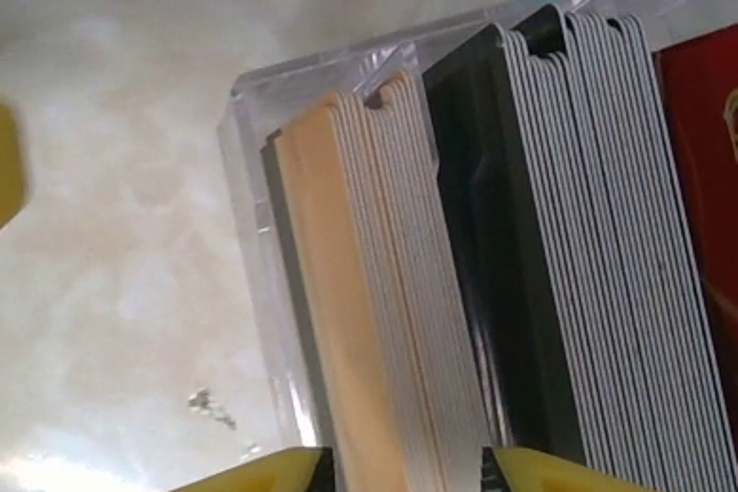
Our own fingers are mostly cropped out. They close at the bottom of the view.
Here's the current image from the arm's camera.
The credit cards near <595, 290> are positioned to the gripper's right.
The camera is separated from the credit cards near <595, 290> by 11 centimeters.
